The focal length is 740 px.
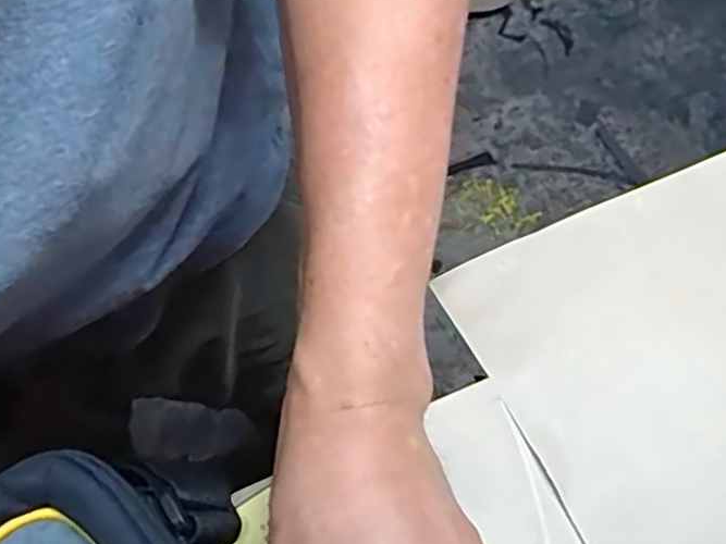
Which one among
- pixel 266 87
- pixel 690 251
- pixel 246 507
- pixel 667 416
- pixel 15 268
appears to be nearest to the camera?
pixel 15 268

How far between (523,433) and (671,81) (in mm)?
1539

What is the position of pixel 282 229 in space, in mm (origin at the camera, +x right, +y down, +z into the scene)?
(-56, -28, 516)

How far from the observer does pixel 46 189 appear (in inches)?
10.07

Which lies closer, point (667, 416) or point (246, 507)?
point (246, 507)

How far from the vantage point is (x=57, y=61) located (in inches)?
9.38

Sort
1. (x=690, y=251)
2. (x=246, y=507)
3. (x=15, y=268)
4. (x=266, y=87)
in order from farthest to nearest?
(x=266, y=87), (x=690, y=251), (x=246, y=507), (x=15, y=268)

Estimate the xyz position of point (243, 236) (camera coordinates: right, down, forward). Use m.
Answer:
(-0.075, -0.020, 0.465)

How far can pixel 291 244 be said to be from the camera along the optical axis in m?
0.518

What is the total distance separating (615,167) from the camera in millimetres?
1540

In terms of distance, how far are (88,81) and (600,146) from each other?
144.0 centimetres

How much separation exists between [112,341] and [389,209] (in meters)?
0.251

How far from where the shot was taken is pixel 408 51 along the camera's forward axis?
24.8 centimetres

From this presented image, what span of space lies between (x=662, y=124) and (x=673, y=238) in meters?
1.339

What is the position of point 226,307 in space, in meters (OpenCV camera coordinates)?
(-0.096, 0.027, 0.517)

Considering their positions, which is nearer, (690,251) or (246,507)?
(246,507)

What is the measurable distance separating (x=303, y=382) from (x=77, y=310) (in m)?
0.174

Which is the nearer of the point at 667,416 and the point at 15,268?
the point at 15,268

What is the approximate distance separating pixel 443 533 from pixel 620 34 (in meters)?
1.722

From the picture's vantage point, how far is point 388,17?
0.245m

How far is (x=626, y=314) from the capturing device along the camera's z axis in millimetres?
360

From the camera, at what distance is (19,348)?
36.1 cm

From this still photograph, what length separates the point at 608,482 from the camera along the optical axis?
12.18 inches
